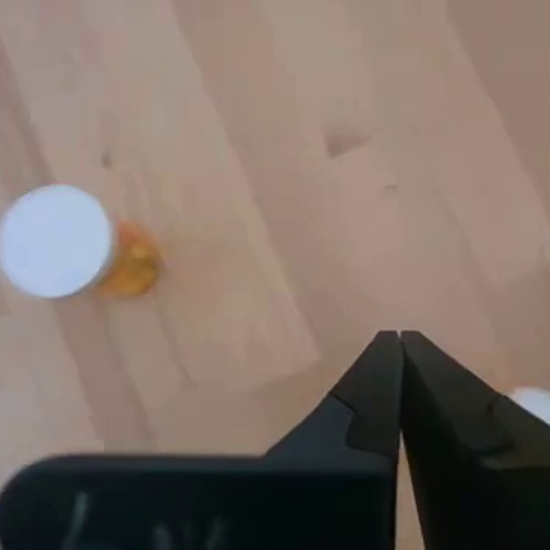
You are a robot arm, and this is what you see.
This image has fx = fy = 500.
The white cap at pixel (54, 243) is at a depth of 20 centimetres.
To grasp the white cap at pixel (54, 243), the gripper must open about 5 centimetres.
